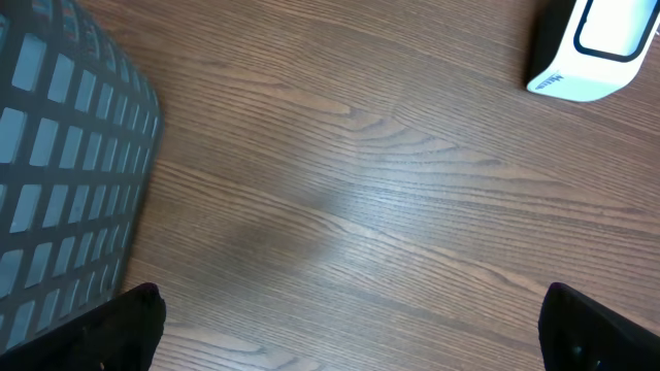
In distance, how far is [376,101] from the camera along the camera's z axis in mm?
383

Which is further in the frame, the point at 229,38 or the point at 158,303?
the point at 229,38

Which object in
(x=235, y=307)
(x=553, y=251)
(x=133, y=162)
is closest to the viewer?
(x=133, y=162)

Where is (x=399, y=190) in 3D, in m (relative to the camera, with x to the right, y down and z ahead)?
(0.077, 0.004, 0.382)

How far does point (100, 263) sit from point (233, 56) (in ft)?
0.804

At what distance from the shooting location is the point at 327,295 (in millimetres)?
373

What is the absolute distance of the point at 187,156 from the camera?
366 mm

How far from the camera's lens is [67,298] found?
238 mm

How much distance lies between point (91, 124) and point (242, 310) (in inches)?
9.44

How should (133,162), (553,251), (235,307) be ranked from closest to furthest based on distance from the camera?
1. (133,162)
2. (235,307)
3. (553,251)

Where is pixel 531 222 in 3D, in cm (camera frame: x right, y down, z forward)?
(23.5, 4.1, 39.2)

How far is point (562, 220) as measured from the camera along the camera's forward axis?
0.395 metres

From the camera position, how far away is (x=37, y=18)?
6.22 inches

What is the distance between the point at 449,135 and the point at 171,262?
342 mm

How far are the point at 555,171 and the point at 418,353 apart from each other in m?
0.268

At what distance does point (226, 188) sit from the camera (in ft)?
1.208

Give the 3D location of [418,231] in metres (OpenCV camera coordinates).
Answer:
(0.098, 0.051, 0.382)

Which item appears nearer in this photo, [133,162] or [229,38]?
[133,162]

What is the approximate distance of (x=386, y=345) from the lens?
377mm

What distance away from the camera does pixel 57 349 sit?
0.062 metres

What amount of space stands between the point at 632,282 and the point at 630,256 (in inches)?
1.27

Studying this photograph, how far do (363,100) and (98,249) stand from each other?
0.958ft
